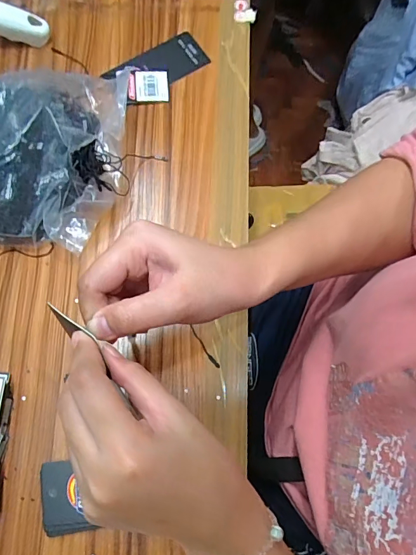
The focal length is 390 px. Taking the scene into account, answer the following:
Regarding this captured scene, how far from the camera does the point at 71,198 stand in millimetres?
342

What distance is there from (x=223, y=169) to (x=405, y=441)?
0.299 m

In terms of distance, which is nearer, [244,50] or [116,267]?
[116,267]

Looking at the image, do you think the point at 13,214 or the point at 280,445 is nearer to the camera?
the point at 13,214

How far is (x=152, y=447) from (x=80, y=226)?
0.247 metres

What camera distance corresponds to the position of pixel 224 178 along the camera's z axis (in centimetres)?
42.2

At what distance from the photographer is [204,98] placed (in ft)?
1.495

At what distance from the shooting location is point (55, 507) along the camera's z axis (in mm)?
265

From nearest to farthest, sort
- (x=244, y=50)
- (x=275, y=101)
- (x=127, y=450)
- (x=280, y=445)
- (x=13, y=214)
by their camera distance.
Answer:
1. (x=127, y=450)
2. (x=13, y=214)
3. (x=280, y=445)
4. (x=244, y=50)
5. (x=275, y=101)

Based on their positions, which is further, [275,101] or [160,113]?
[275,101]

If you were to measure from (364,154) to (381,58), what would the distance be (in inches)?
26.01

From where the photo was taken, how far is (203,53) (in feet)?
1.531

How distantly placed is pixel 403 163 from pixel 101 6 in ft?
1.211

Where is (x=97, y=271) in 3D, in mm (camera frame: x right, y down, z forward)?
(-60, -2, 205)

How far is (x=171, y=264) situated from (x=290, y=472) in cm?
26.5

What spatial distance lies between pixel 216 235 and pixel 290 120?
4.525ft

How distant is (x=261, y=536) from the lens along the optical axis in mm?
186

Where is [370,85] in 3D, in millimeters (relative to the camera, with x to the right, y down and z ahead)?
(501, -588, 1461)

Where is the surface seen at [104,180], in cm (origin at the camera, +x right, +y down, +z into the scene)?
(-9.6, -8.4, 36.2)

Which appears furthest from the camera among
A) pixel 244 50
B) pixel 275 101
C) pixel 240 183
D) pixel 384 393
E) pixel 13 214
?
pixel 275 101

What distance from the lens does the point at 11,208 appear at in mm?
342

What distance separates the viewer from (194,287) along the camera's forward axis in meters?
0.212

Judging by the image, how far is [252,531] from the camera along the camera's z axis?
7.22 inches
